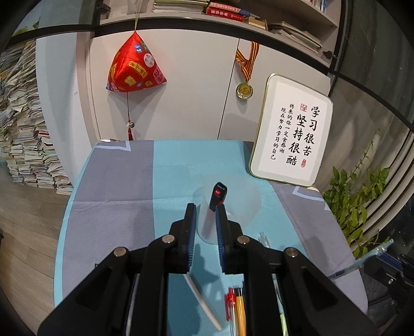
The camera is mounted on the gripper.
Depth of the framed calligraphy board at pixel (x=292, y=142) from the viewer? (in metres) around 0.319 m
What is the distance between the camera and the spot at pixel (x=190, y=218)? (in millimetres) around 96 mm
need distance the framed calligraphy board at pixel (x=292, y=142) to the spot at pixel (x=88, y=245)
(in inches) around 17.4 in
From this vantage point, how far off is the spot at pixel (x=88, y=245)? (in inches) around 6.7 in
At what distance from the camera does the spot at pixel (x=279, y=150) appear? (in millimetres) around 327 mm
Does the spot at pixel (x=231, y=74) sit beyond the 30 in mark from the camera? no
